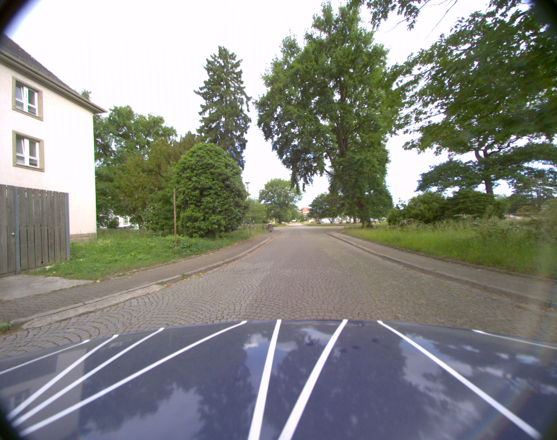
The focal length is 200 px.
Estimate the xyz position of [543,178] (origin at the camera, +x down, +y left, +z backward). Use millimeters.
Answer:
(-4161, -25285, -18765)

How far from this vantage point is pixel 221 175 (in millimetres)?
12474

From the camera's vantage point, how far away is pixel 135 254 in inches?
310

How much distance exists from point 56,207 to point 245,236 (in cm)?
1123

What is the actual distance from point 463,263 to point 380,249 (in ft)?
14.4

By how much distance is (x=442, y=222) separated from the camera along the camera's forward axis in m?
15.0

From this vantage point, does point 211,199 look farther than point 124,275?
Yes

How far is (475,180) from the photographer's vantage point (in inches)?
662

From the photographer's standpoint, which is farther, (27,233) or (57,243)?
(57,243)

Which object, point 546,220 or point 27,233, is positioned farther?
point 546,220

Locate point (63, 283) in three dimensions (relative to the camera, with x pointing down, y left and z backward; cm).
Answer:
(169, 594, -538)

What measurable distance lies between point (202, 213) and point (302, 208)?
66.5m

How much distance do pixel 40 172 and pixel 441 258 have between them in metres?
23.6

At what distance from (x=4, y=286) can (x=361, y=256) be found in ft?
38.7

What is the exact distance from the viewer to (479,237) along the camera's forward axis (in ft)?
21.6

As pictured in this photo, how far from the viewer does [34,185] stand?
13.1 metres

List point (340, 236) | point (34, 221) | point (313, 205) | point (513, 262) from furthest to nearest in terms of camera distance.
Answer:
point (313, 205) > point (340, 236) > point (34, 221) > point (513, 262)

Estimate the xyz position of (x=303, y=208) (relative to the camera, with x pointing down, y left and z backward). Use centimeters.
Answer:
(-558, -942, -7729)

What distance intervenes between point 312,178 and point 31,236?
34333 mm

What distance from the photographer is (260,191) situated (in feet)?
244

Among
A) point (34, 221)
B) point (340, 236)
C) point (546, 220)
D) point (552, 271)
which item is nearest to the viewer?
point (552, 271)

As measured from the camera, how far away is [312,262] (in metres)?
7.65

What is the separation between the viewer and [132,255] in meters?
7.55
